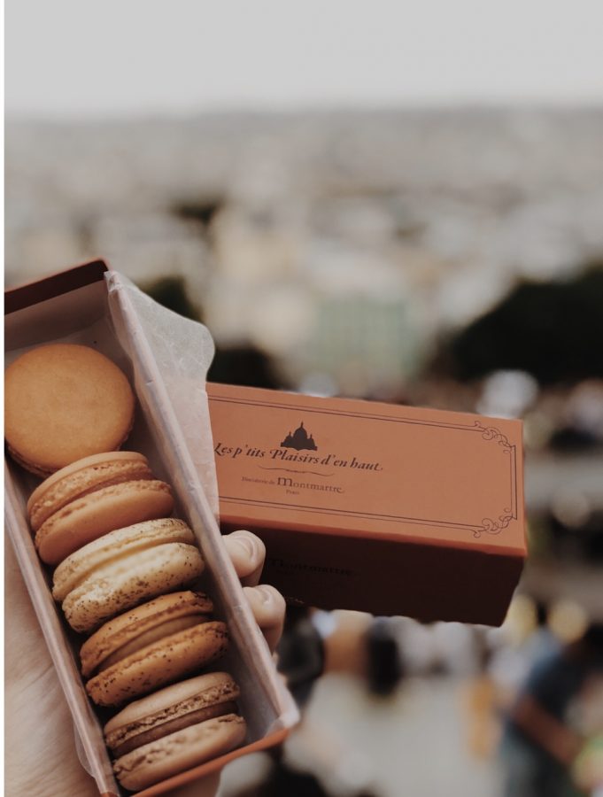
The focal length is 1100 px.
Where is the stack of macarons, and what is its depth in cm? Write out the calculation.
Position in the image: (123, 568)
Edge pixels: (45, 348), (190, 766)
Size in pixels = sqrt((190 - 45)^2 + (766 - 348)^2) = 442 px
Real size ≈ 13.0 cm
Distance = focal length * real size / size in pixels = 1100 * 13.0 / 442 = 32.4 cm
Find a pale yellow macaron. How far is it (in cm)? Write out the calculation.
Position in the image: (125, 571)
Edge pixels: (56, 599), (194, 539)
Size in pixels = sqrt((194 - 56)^2 + (599 - 539)^2) = 150 px
Real size ≈ 4.4 cm
Distance = focal length * real size / size in pixels = 1100 * 4.4 / 150 = 32.3 cm
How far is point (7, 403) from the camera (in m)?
0.351
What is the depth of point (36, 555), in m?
0.335
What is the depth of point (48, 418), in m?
0.351
